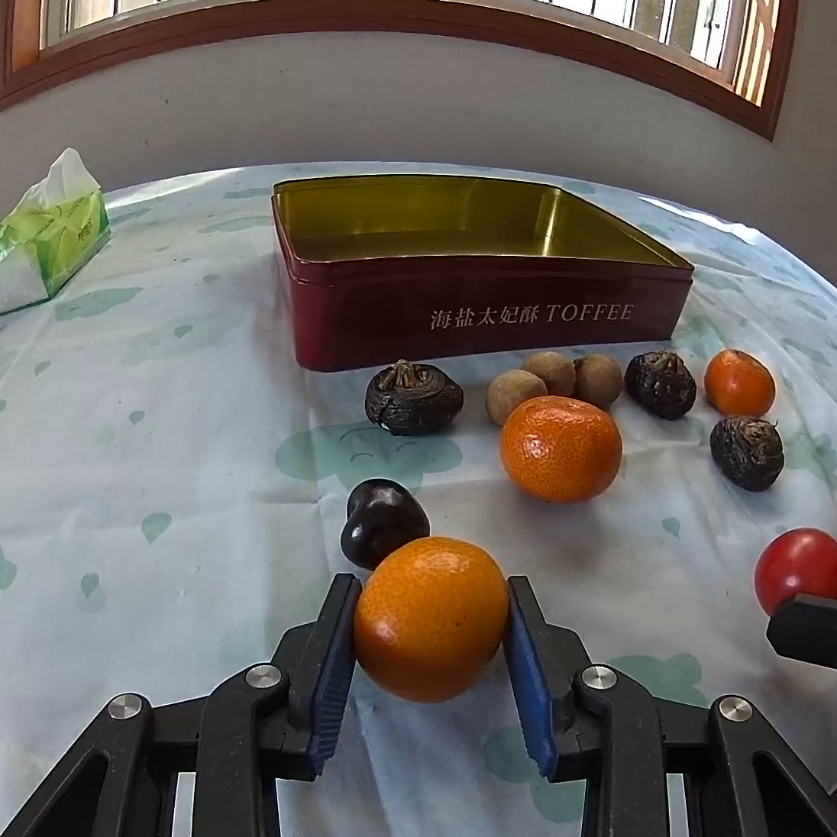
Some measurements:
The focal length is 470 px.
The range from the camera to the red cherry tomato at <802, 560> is 9.7 centimeters.
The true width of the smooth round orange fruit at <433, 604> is 3.3 centimeters.
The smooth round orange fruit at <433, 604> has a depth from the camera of 9.6 centimeters.
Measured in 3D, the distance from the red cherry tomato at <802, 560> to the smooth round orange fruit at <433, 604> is 10.1 centimeters.
